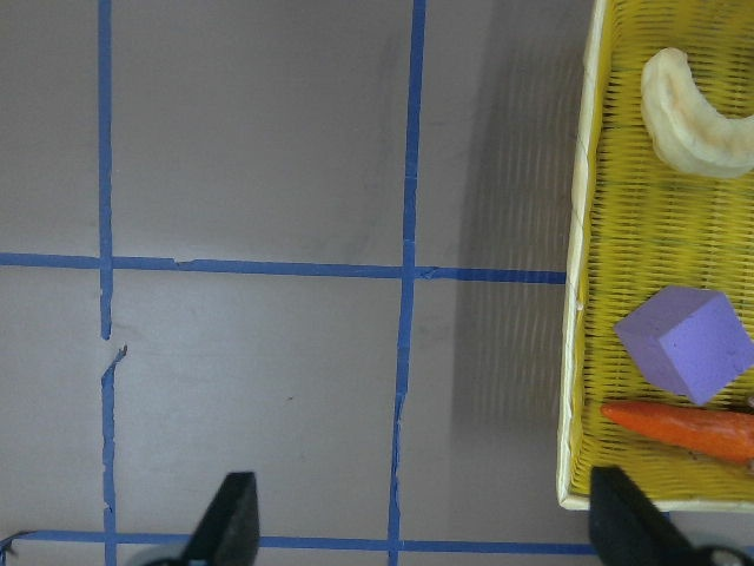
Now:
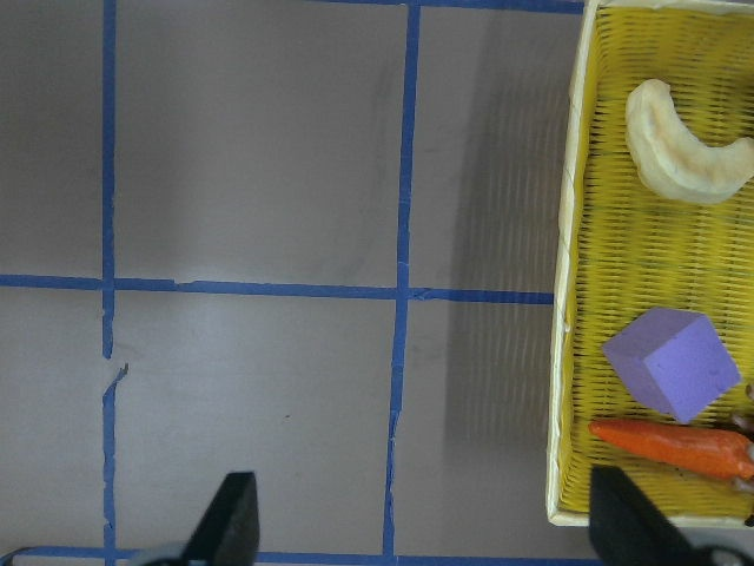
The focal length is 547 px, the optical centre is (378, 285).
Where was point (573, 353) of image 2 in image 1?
[584, 333]
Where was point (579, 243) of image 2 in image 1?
[591, 220]
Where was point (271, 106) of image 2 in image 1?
[273, 78]
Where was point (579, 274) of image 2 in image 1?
[591, 251]
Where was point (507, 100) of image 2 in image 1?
[517, 71]
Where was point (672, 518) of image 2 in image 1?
[686, 502]
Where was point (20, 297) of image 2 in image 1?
[16, 276]
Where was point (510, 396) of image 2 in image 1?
[519, 378]
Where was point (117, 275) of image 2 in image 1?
[115, 253]
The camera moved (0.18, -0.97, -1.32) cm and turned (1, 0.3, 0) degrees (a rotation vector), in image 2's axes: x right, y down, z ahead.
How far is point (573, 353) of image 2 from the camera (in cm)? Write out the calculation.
Match in image 1: (584, 333)
Lens distortion: small
Corrected for the turn = (584, 333) rotated by (-1, -0.3, 0) degrees = (581, 343)
Parallax in y = 343 - 353 = -10 px
Pixels from centre = 343 - 285 = 58 px
Depth = (focal length * move down - pixels from centre * move ahead) / parallax = (547 * (-0.97) - 58 * (-1.32)) / (-10) = (-530.59 - (-76.56)) / (-10) = -454.03 / (-10) = 45.4 cm
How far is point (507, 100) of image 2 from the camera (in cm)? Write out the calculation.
Match in image 1: (517, 71)
Lens distortion: small
Corrected for the turn = (517, 71) rotated by (-1, -0.3, 0) degrees = (513, 82)
Parallax in y = 82 - 100 = -18 px
Pixels from centre = 82 - 285 = -203 px
Depth = (focal length * move down - pixels from centre * move ahead) / parallax = (547 * (-0.97) - (-203) * (-1.32)) / (-18) = (-530.59 - 267.96) / (-18) = -798.55 / (-18) = 44.4 cm
